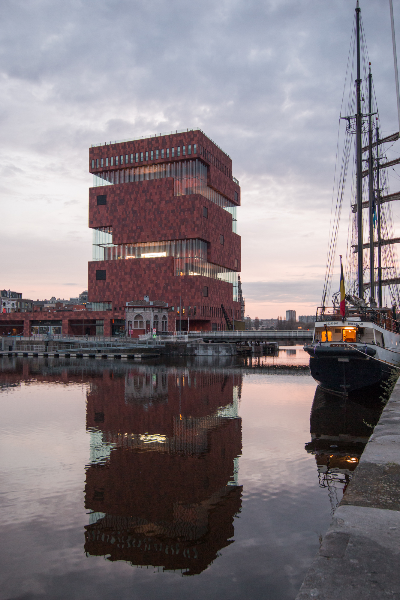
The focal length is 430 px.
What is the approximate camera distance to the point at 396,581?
4.09 meters

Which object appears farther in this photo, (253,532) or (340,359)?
(340,359)

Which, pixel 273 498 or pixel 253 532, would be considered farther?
pixel 273 498

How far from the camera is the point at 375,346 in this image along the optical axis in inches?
1093

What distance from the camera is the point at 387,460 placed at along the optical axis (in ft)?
26.5

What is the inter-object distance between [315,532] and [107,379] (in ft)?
117

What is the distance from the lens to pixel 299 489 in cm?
1276

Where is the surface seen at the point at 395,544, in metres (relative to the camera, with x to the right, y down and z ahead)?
(2.20, 2.74, 4.80)

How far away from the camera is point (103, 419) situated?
23.6m

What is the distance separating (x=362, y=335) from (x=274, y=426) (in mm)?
13164

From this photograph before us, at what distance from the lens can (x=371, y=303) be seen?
38188 mm

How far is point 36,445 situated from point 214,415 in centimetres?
1032

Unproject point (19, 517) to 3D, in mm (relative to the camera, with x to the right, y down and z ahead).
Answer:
(-4724, 5711, 11195)

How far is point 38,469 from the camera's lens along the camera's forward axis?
15117 mm

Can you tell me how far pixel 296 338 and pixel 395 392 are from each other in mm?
56170

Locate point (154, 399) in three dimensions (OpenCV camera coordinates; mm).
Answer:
(-3260, 7158, 30750)

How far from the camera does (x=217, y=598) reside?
25.7 feet

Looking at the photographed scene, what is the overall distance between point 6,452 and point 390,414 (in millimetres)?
14450

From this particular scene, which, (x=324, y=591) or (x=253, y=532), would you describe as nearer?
(x=324, y=591)

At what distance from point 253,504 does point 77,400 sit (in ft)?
70.3

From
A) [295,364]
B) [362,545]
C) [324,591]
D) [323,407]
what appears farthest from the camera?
[295,364]

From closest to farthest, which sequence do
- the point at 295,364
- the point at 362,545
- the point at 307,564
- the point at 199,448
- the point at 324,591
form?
1. the point at 324,591
2. the point at 362,545
3. the point at 307,564
4. the point at 199,448
5. the point at 295,364

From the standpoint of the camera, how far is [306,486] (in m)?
12.9
